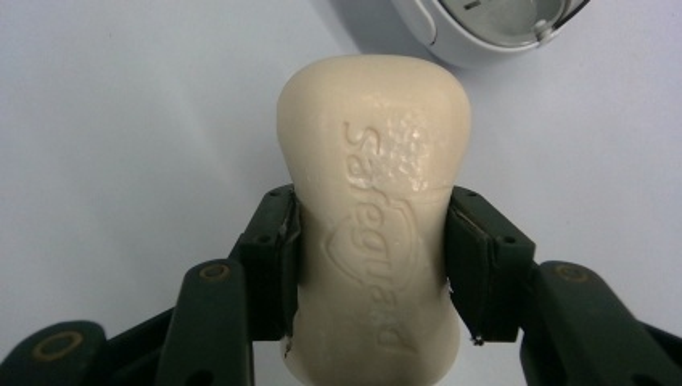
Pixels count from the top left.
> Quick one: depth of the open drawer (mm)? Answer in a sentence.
I don't see the open drawer anywhere in the frame.
